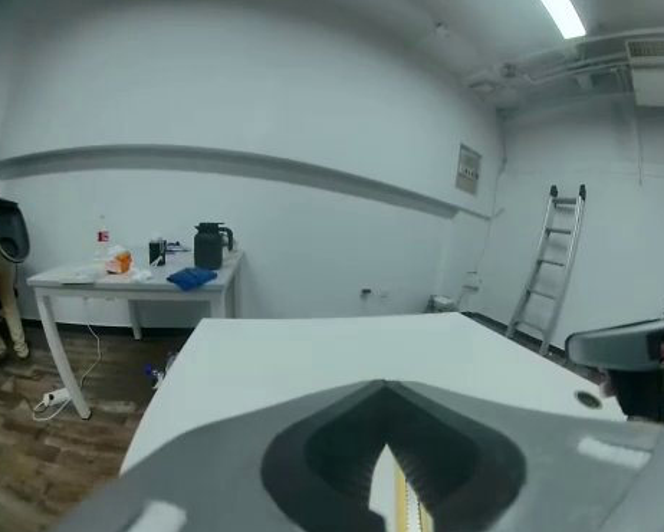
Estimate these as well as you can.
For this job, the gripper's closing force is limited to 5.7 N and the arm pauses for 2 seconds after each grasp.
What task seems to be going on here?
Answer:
The gripper is held over an empty part of a white table, so no particular task is clear yet.
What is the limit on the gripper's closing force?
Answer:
The gripper's closing force is limited to 5.7 N.
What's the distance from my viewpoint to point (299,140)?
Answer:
Approx. 152 cm.
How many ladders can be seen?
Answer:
There is one ladder.
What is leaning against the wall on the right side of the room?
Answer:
A metal ladder
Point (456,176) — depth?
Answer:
Approx. 192 cm.
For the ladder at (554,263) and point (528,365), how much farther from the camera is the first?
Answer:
Approx. 106 cm.
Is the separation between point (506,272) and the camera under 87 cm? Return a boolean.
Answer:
False
